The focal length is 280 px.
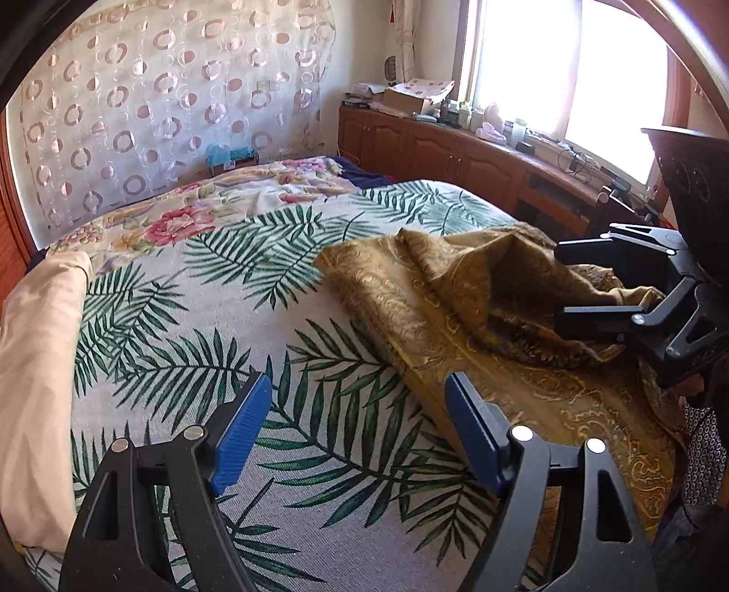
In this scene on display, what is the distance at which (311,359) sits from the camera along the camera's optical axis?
173 millimetres

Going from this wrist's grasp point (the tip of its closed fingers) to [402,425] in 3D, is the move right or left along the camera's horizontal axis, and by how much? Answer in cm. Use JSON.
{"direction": "right", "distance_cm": 2.5}

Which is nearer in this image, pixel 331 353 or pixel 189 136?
pixel 331 353

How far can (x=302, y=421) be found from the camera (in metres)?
0.14

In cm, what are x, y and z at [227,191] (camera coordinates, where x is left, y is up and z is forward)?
(50.4, 44.9, 94.7)

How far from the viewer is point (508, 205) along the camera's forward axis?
1161 millimetres

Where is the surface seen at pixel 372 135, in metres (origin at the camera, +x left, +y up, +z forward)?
(-0.100, 1.163, 1.658)

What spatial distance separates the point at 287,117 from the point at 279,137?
6.36 inches

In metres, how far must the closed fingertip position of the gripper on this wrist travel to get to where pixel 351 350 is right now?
0.05

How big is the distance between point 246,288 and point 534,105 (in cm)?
189.9

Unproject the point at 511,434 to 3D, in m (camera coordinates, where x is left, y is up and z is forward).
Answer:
(-0.046, -0.038, 0.069)

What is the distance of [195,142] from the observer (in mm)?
1347

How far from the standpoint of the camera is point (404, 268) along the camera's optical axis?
0.21 meters

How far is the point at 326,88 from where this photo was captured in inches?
62.18

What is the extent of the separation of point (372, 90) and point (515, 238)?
6.556 ft

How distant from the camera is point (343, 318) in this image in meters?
0.20

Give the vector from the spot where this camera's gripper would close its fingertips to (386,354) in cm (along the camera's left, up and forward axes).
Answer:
(-1.8, 0.5, 4.5)

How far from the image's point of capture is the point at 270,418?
0.466 ft

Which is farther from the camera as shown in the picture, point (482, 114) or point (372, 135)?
point (372, 135)

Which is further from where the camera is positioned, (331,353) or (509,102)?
(509,102)

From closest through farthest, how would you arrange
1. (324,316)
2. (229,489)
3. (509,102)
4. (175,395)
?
(229,489)
(175,395)
(324,316)
(509,102)

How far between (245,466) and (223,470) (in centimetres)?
7.0

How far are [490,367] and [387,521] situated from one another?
106 millimetres

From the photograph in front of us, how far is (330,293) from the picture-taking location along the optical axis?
0.22 meters

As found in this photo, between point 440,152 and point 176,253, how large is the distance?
4.892 ft

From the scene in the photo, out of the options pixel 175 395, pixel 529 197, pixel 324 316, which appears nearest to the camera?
pixel 175 395

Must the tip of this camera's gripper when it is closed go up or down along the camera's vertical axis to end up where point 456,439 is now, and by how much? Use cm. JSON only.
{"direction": "down", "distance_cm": 3.5}
